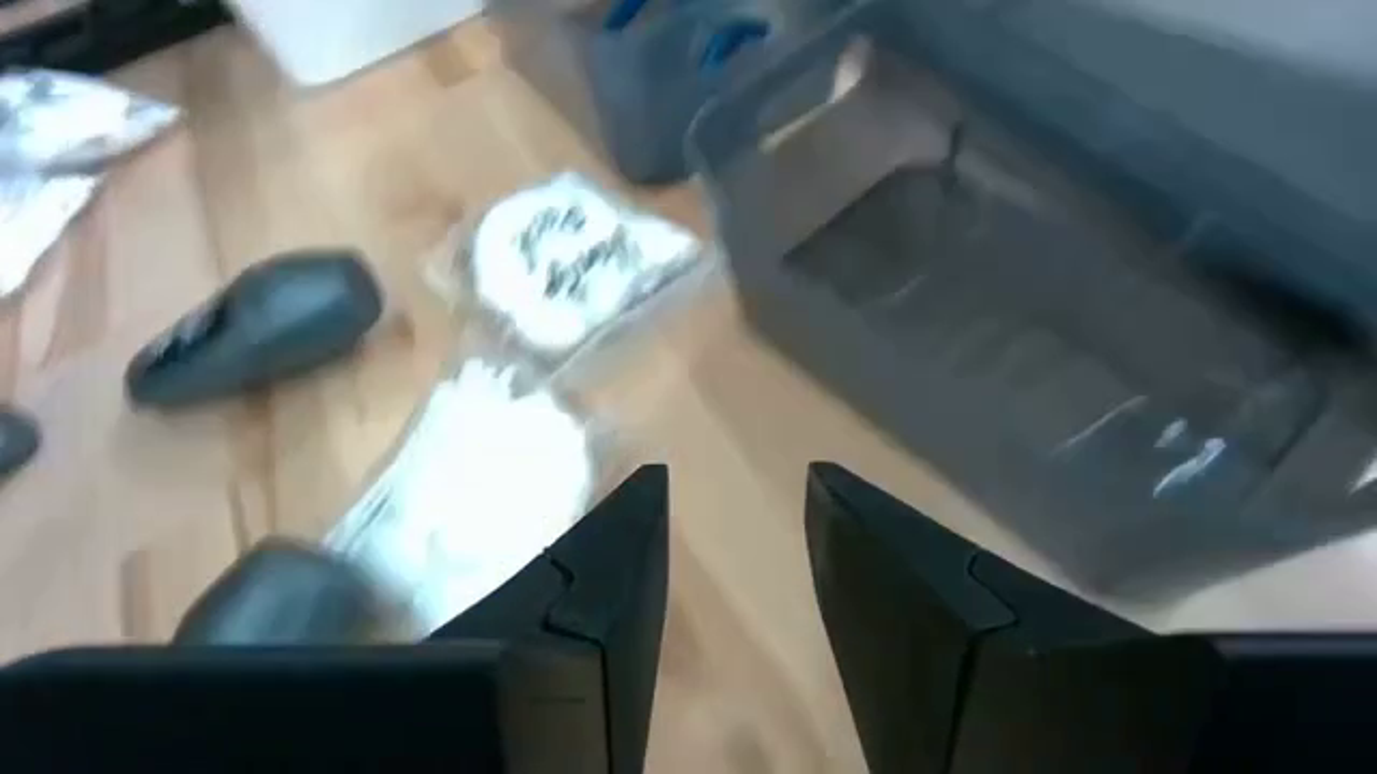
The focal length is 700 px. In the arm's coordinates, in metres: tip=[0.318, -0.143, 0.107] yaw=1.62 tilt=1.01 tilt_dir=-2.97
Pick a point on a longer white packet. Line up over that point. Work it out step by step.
Longer white packet: pixel (483, 480)
Going straight down, the gripper lands at: (797, 681)
Offset right in the image ≈ -0.092 m
Offset up in the image ≈ 0.059 m
Image right, in the arm's axes = (cos(yaw), sin(yaw)) = (cos(1.62), sin(1.62)) = (-0.049, 0.999)
Image up, in the arm's axes = (-sin(yaw), cos(yaw)) = (-0.999, -0.049)
Move = offset right × image right + offset up × image up = -0.092 × (-0.049, 0.999) + 0.059 × (-0.999, -0.049) = (-0.054, -0.095) m
Goal = tip + move = (0.318, -0.143) + (-0.054, -0.095) = (0.264, -0.238) m
Length of the move = √((-0.054)² + (-0.095)²) = 0.109 m
Already lined up (within 0.02 m)? 0.109 ≥ 0.02, so no
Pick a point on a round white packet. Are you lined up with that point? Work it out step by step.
Round white packet: pixel (562, 252)
Going straight down, the gripper lands at: (797, 681)
Offset right in the image ≈ -0.074 m
Offset up in the image ≈ 0.154 m
Image right, in the arm's axes = (cos(yaw), sin(yaw)) = (cos(1.62), sin(1.62)) = (-0.049, 0.999)
Image up, in the arm's axes = (-sin(yaw), cos(yaw)) = (-0.999, -0.049)
Move = offset right × image right + offset up × image up = -0.074 × (-0.049, 0.999) + 0.154 × (-0.999, -0.049) = (-0.150, -0.081) m
Goal = tip + move = (0.318, -0.143) + (-0.150, -0.081) = (0.168, -0.224) m
Length of the move = √((-0.150)² + (-0.081)²) = 0.170 m
Lined up (within 0.02 m)? 0.170 ≥ 0.02, so no
